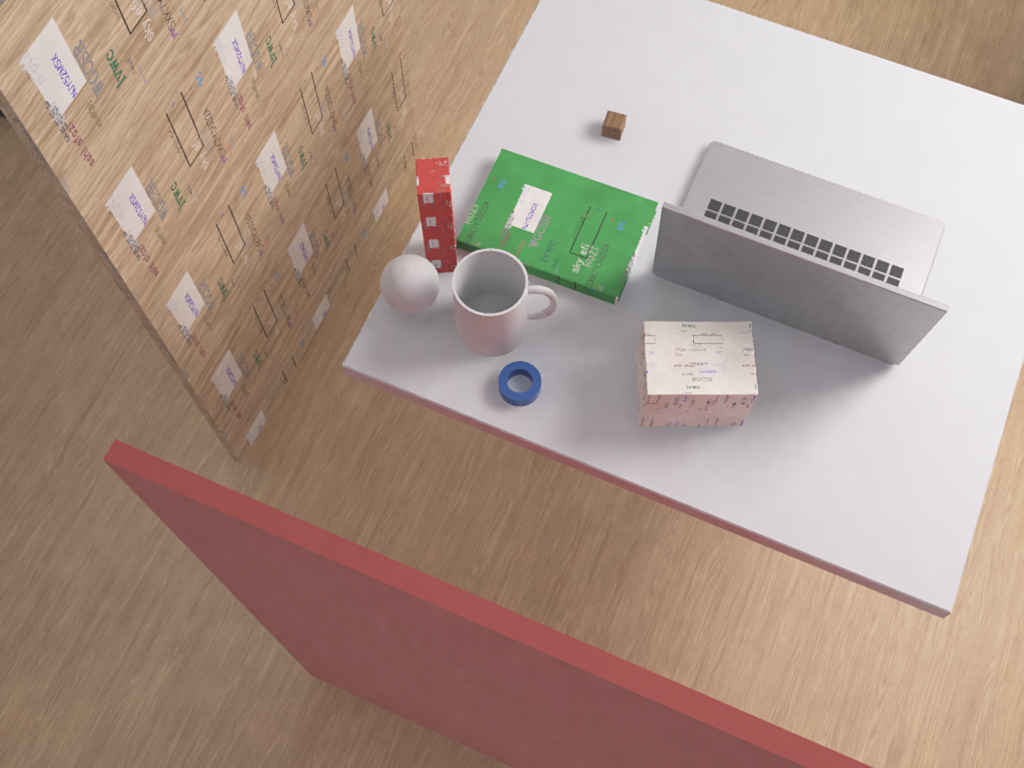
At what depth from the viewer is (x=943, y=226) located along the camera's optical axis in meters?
1.511

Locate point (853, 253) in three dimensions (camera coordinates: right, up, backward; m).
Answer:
(0.441, 0.169, -1.494)

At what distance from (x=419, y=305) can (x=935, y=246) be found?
2.204ft

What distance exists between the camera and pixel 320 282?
2149 mm

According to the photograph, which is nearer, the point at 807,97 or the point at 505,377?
the point at 505,377

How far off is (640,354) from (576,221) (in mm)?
220

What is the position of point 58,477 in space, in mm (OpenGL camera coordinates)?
(-826, -170, -2107)

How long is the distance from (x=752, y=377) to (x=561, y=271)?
0.291 metres

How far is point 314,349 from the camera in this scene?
2209mm

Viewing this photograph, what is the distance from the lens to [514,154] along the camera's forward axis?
154.6 centimetres

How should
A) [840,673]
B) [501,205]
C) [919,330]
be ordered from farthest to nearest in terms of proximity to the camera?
[840,673] > [501,205] > [919,330]

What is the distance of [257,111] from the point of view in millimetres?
1650

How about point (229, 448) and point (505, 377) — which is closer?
point (505, 377)

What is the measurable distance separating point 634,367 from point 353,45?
2.627 ft

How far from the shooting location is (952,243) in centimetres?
151.5

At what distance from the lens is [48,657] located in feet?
6.490

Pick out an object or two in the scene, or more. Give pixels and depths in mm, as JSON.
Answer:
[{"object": "laptop", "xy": [796, 275], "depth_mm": 1315}, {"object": "mug", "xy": [490, 293], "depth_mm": 1480}]

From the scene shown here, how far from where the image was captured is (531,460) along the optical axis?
2.119 m
